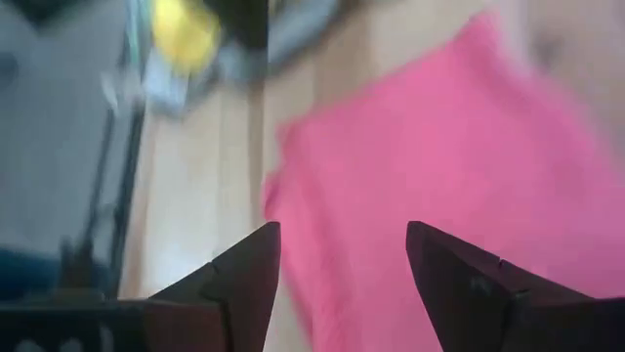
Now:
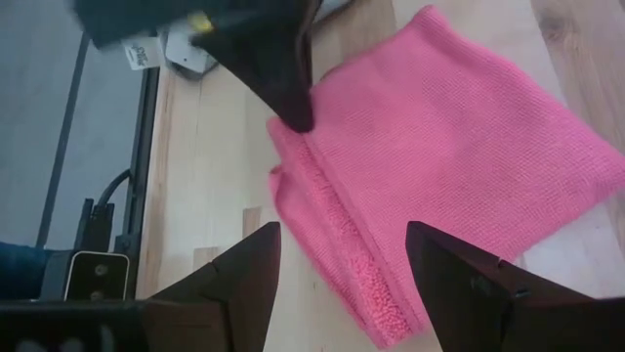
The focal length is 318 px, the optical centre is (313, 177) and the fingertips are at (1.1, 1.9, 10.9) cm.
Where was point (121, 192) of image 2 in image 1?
[103, 226]
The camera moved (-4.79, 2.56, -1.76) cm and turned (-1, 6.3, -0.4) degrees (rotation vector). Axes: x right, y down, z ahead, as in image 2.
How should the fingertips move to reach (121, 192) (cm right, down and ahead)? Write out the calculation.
In image 1: (103, 226)
Lens distortion: small
Corrected for the turn = (103, 226) rotated by (1, -6.3, 0.4) degrees = (49, 223)
Parallax in x = 49 − 121 = -72 px
Pixels from centre = 49 − 313 = -264 px
Depth = (focal length × move right − pixels from centre × move ahead) / parallax = (318 × (-4.79) − (-264) × (-1.76)) / (-72) = (-1523.22 − 464.64) / (-72) = -1987.86 / (-72) = 27.6 cm
Right of the camera ≈ -16.9 cm
Down from the camera ≈ 1.3 cm
From the fingertips = (right, down, depth) − fingertips = (-16.9, 1.3, 27.6) − (1.1, 1.9, 10.9) = (-18.0, -0.6, 16.7) cm
Between the fingers? no
